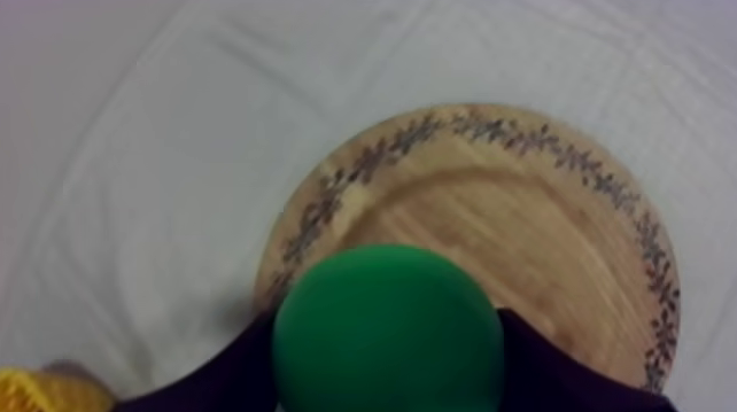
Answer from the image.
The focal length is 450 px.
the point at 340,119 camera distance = 339 mm
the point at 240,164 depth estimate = 347 mm
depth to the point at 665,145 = 301 mm
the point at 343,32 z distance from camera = 349 mm
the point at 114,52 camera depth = 356 mm
